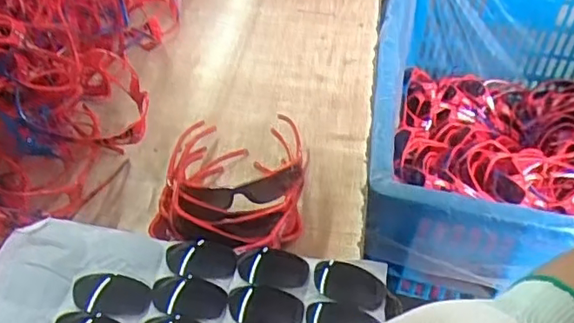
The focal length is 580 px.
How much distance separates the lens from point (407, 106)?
115.8 centimetres

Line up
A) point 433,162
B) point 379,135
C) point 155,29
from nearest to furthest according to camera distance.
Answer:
point 379,135, point 155,29, point 433,162

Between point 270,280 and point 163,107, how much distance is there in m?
0.31

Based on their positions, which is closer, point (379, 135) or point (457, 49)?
point (379, 135)

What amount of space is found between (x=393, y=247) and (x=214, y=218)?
0.24 metres

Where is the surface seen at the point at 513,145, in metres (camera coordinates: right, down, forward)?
(0.436, -0.031, 1.118)

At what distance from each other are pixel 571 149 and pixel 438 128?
0.775 ft

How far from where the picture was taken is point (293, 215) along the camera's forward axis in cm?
52.4

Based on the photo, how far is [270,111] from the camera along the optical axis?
0.69m

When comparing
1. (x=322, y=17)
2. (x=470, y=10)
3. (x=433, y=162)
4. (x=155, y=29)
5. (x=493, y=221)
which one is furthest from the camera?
(x=470, y=10)

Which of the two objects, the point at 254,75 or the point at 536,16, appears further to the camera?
the point at 536,16

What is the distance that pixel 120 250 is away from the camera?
44.5 centimetres

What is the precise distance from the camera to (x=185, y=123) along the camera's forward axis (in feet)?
2.25

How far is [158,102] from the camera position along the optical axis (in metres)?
0.69

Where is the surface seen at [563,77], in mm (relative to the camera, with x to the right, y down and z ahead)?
(572, -174, 1203)

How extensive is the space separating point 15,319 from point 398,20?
650 millimetres

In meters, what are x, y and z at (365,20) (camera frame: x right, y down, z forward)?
(0.117, -0.209, 0.860)

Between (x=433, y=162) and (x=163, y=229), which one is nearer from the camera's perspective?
(x=163, y=229)

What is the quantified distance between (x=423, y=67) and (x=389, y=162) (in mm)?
647

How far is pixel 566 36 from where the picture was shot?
1.18m

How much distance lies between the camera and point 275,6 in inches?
34.47

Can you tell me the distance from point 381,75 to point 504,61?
23.05 inches

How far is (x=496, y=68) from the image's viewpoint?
48.85 inches
